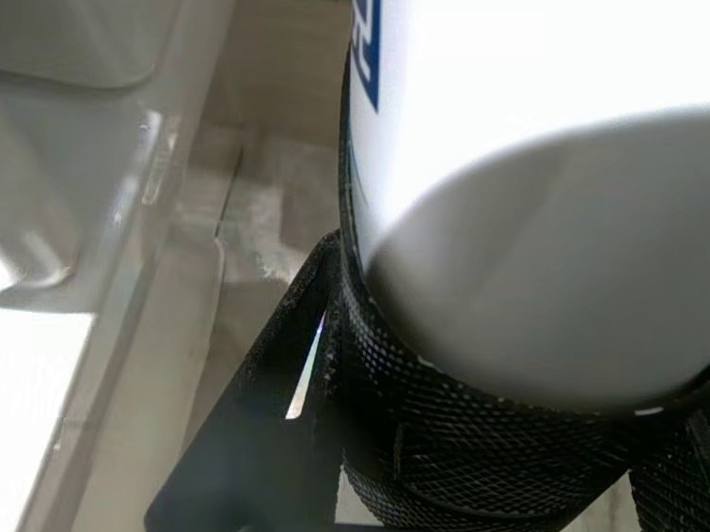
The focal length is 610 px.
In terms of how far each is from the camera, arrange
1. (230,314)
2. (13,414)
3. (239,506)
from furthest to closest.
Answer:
(230,314) > (13,414) > (239,506)

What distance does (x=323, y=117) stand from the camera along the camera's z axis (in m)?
0.715

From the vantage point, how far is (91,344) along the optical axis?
9.63 inches

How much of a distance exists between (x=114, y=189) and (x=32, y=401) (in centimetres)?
8.6

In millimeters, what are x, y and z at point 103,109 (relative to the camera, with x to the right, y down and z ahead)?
(-85, -53, 218)

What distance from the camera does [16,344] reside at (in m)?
0.240

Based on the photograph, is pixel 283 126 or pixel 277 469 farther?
pixel 283 126

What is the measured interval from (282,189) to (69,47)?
55.4 centimetres

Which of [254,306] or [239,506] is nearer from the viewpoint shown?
[239,506]

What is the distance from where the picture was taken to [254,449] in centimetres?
7.8

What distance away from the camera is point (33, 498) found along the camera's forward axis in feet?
0.741

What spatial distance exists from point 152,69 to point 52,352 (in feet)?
0.367

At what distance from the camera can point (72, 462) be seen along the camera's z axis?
23.8 cm

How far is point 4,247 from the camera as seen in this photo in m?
0.186

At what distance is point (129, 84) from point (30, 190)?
5.8cm

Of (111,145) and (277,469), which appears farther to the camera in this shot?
(111,145)

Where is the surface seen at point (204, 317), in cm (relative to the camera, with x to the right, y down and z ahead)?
(-16.0, 5.4, 67.4)

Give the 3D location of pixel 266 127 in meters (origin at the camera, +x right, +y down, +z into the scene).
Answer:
(-0.105, -0.167, 0.747)

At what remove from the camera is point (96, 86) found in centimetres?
21.4

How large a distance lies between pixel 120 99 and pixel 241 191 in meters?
0.530

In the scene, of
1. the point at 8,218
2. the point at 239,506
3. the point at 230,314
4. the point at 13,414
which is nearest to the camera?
the point at 239,506

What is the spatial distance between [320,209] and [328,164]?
0.062 m

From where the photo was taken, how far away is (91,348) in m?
0.245
